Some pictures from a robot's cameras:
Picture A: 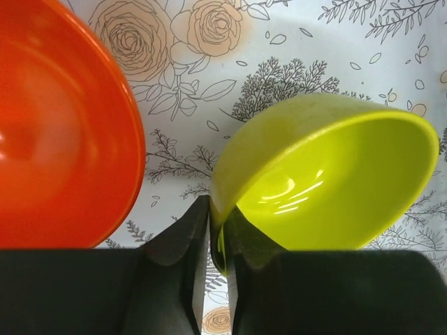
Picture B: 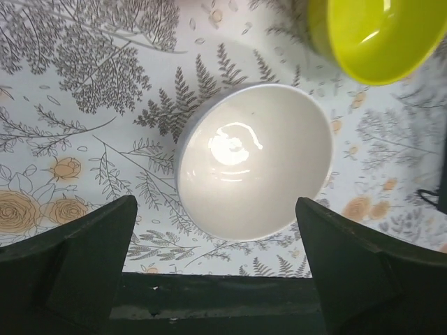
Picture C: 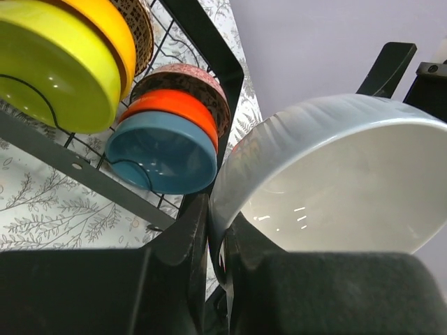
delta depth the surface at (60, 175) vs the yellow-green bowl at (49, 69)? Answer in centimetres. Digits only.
4.5
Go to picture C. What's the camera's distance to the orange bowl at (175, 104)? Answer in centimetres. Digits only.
26.2
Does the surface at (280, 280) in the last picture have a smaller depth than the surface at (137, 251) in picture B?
Yes.
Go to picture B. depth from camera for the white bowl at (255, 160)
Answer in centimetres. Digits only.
24.9
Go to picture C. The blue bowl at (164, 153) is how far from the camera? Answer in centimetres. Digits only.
30.9
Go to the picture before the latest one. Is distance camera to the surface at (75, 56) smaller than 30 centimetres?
Yes.
